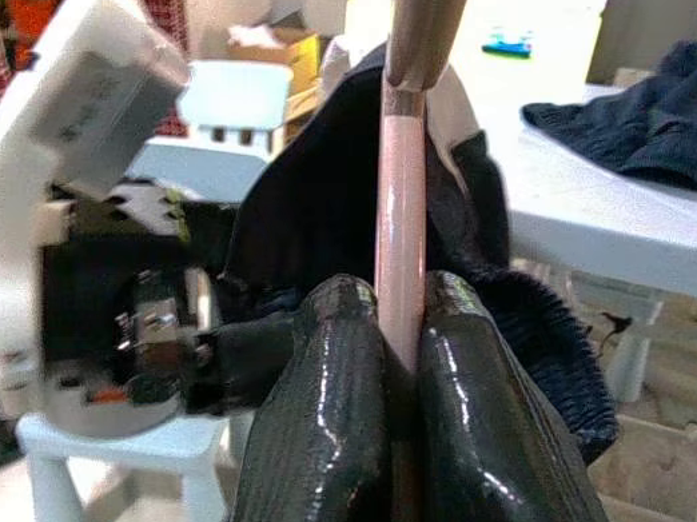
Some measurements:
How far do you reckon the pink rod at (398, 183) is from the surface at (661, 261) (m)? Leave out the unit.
0.389

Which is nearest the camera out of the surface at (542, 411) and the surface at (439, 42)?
surface at (542, 411)

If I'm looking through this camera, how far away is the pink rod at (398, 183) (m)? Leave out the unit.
0.091

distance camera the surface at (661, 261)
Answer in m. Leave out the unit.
0.406

